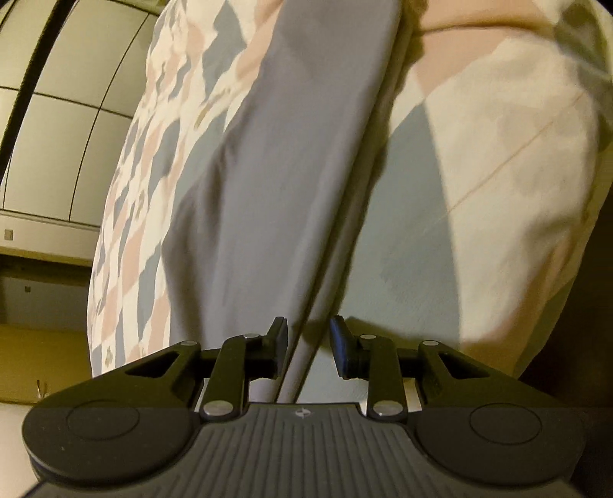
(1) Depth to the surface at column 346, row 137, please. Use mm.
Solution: The surface at column 346, row 137 appears at a camera distance of 156 mm.
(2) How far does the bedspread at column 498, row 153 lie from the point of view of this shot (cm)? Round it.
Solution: From where the picture was taken, the bedspread at column 498, row 153 is about 11 cm away.
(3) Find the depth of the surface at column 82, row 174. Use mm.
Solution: From where the picture was taken, the surface at column 82, row 174 is about 1563 mm away.
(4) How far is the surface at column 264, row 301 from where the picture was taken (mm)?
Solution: The surface at column 264, row 301 lies at roughly 194 mm from the camera.
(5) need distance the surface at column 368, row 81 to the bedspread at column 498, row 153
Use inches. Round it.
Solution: Between the surface at column 368, row 81 and the bedspread at column 498, row 153, the distance is 4 in.
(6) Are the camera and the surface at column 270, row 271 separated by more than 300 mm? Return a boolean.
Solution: false
